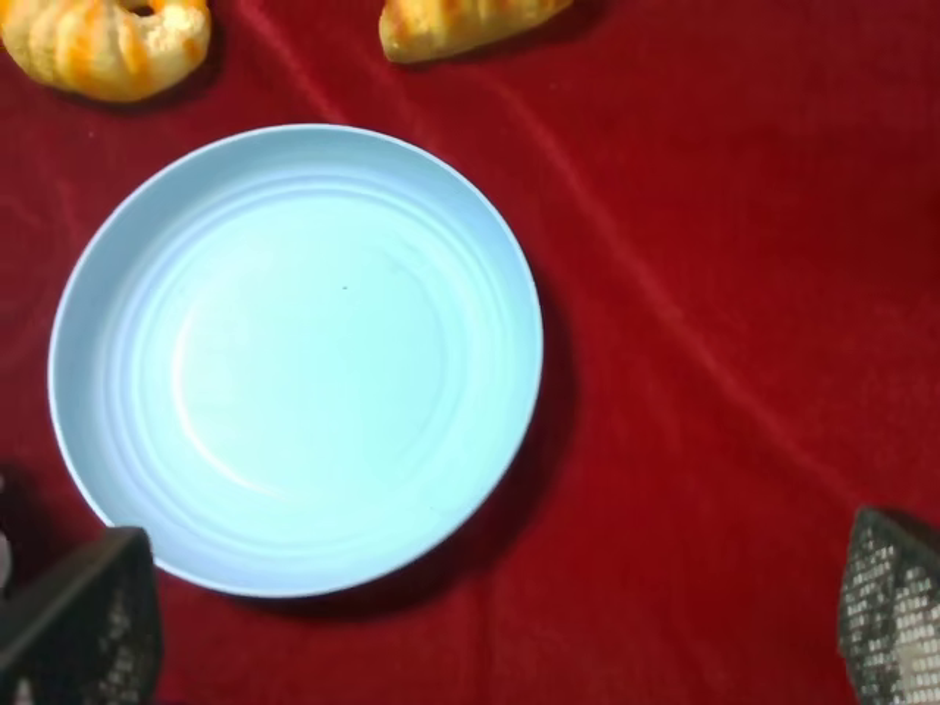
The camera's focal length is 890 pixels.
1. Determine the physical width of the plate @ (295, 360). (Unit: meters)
Probably around 0.224 m.
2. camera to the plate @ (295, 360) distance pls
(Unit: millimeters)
433 mm.
